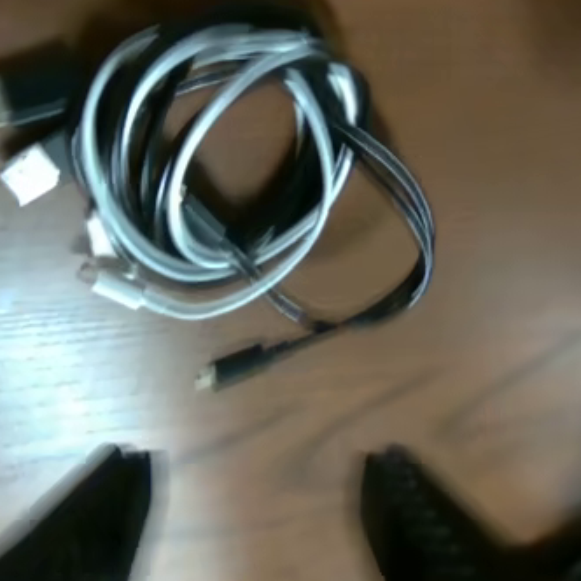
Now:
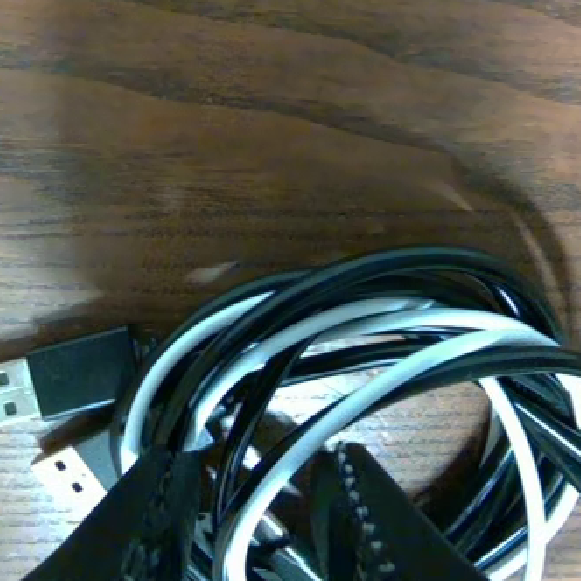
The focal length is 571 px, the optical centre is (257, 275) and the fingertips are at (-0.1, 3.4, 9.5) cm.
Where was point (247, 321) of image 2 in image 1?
[157, 43]
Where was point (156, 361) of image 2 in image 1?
[100, 70]
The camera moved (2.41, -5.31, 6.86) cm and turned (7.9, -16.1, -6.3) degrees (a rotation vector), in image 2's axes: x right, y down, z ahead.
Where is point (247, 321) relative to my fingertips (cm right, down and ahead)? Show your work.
Match in image 1: (157, 43)
Lens distortion: small
With the camera's turn undone = (157, 43) rotated by (-7.9, 16.1, 6.3) degrees = (340, 131)
Parallax in y = 131 - 321 = -190 px
Pixels from centre = 131 - 275 = -144 px
Depth = (focal length * move down - pixels from centre * move ahead) / parallax = (571 * (-5.31) - (-144) * 6.86) / (-190) = (-3032.01 - (-987.84)) / (-190) = -2044.17 / (-190) = 10.8 cm
Right of the camera = (x - centre x) * depth / focal length = (247 - 257) * 10.8 / 571 = -0.2 cm
Down from the camera = (y - centre y) * depth / focal length = (321 - 275) * 10.8 / 571 = 0.9 cm
From the fingertips = (right, down, depth) - fingertips = (-0.2, 0.9, 10.8) - (-0.1, 3.4, 9.5) = (-0.1, -2.5, 1.3) cm
Between the fingers? no
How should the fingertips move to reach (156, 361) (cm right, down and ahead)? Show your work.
Match in image 1: (100, 70)
Lens distortion: small
With the camera's turn undone = (100, 70) rotated by (-7.9, 16.1, 6.3) degrees = (284, 154)
Parallax in y = 154 - 361 = -207 px
Pixels from centre = 154 - 275 = -121 px
Depth = (focal length * move down - pixels from centre * move ahead) / parallax = (571 * (-5.31) - (-121) * 6.86) / (-207) = (-3032.01 - (-830.06)) / (-207) = -2201.95 / (-207) = 10.6 cm
Right of the camera = (x - centre x) * depth / focal length = (156 - 257) * 10.6 / 571 = -1.9 cm
Down from the camera = (y - centre y) * depth / focal length = (361 - 275) * 10.6 / 571 = 1.6 cm
From the fingertips = (right, down, depth) - fingertips = (-1.9, 1.6, 10.6) - (-0.1, 3.4, 9.5) = (-1.8, -1.8, 1.1) cm
Between the fingers? no
